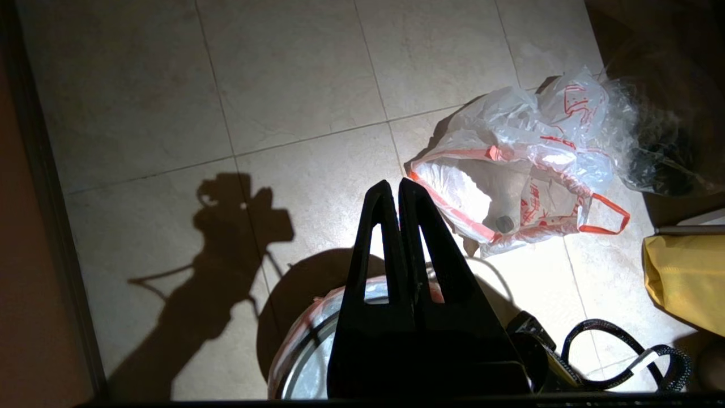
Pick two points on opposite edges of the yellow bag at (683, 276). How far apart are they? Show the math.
Real span ≈ 17.2 cm
Edges: (683, 226), (683, 321)
Span in the image = 321 − 226 = 95 px
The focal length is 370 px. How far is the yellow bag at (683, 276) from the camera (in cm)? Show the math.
Distance from the camera = focal length × real span ÷ span in the image = 370 × 17.2 ÷ 95 = 67.0 cm
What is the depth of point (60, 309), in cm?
59.8
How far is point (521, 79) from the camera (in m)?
0.729
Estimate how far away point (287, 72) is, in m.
0.709
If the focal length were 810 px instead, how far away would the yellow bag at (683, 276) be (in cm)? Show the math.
Distance from the camera = focal length × real span ÷ span in the image = 810 × 17.2 ÷ 95 = 146.7 cm
